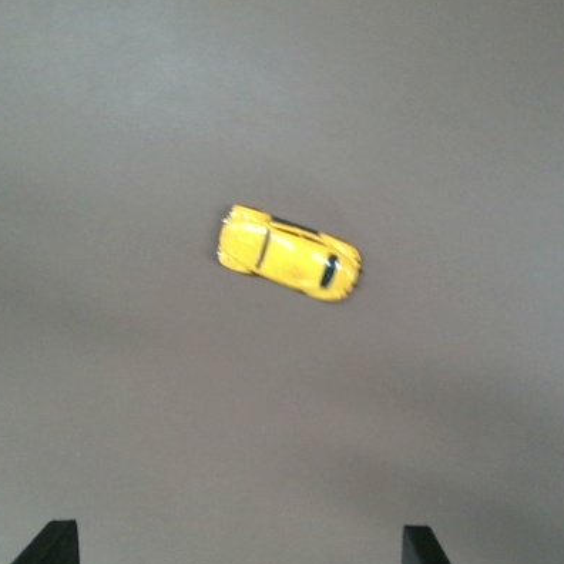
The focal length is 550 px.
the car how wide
Roughly 4.3 centimeters.
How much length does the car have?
Maybe 10.7 centimeters.
